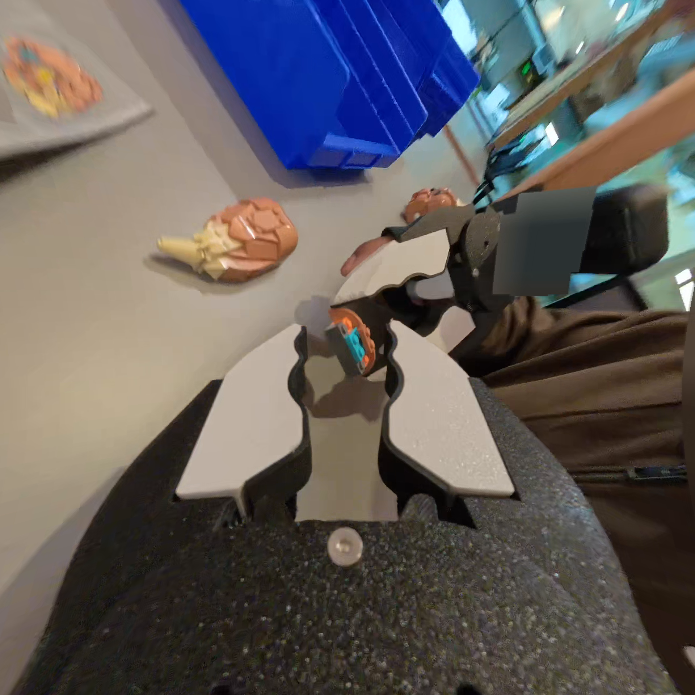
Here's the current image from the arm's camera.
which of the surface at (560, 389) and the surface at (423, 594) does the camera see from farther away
The surface at (560, 389)
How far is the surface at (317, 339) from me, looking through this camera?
246 mm
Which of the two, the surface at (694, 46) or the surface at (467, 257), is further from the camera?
The surface at (694, 46)
